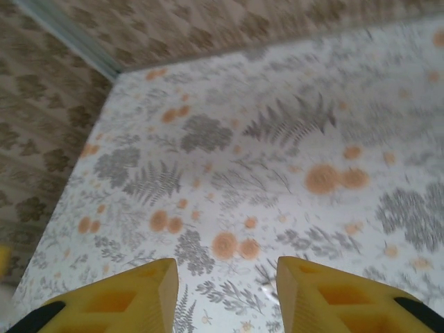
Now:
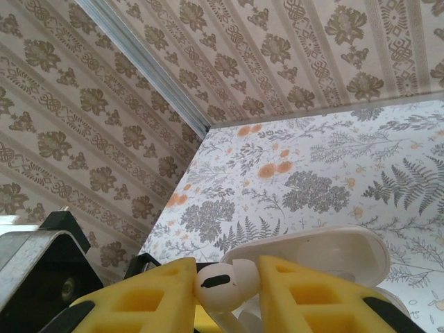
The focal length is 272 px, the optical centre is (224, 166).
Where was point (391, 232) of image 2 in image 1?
[259, 165]
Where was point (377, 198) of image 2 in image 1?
[252, 136]
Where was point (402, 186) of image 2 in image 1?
[272, 125]
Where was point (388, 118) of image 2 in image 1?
[271, 58]
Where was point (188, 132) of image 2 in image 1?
[98, 78]
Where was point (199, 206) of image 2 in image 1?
[110, 154]
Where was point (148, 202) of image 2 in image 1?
[63, 155]
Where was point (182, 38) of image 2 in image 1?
out of view
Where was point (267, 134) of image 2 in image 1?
[171, 78]
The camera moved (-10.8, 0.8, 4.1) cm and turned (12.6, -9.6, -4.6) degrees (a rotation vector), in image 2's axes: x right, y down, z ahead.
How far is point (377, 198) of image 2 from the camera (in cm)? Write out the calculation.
Match in image 1: (252, 136)
Lens distortion: small
With the camera's turn undone = (252, 136) rotated by (-12.6, 9.6, 4.6) degrees = (299, 200)
Parallax in x = 299 - 377 = -78 px
Pixels from centre = 299 - 224 = 75 px
Depth = (focal length * move right - pixels from centre * move ahead) / parallax = (272 * (-10.8) - 75 * 4.1) / (-78) = (-2937.6 - 307.5) / (-78) = -3245.1 / (-78) = 41.6 cm
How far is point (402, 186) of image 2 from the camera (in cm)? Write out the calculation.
Match in image 1: (272, 125)
Lens distortion: small
With the camera's turn undone = (272, 125) rotated by (-12.6, 9.6, 4.6) degrees = (321, 191)
Parallax in x = 321 - 402 = -81 px
Pixels from centre = 321 - 224 = 97 px
Depth = (focal length * move right - pixels from centre * move ahead) / parallax = (272 * (-10.8) - 97 * 4.1) / (-81) = (-2937.6 - 397.7) / (-81) = -3335.3 / (-81) = 41.2 cm
